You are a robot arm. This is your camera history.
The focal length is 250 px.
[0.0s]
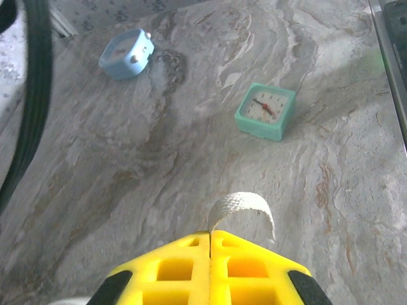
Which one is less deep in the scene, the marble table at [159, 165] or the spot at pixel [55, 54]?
the marble table at [159, 165]
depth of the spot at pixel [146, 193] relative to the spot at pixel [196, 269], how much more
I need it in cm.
27.5 cm
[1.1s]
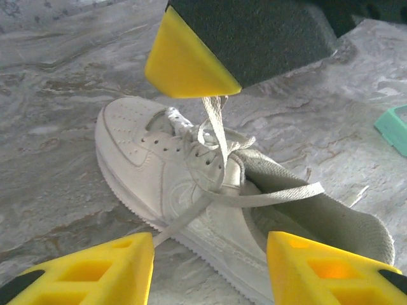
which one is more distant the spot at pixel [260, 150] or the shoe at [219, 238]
the spot at pixel [260, 150]
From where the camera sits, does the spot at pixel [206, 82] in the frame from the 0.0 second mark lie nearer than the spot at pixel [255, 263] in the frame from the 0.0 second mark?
no
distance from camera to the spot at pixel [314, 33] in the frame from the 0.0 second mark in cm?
37.9 cm
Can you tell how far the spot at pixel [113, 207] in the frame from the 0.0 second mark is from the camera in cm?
34.7 cm
